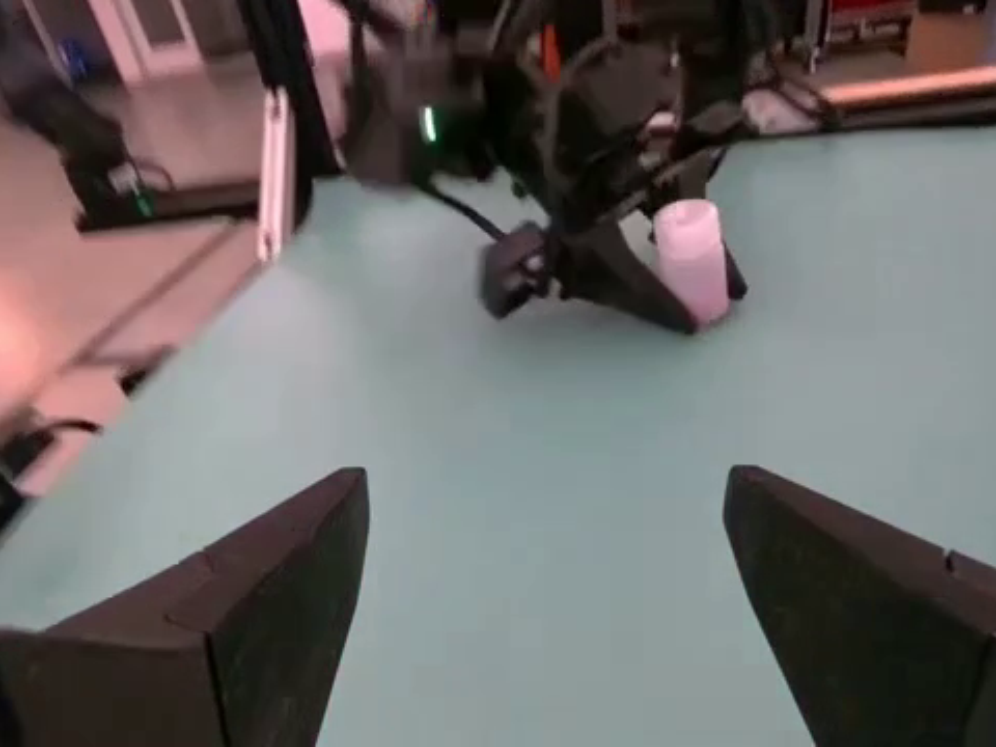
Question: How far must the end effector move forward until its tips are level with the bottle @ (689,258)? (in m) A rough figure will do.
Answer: 0.24 m ahead.

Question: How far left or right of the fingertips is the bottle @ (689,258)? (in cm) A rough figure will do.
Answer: Just about 10 cm right.

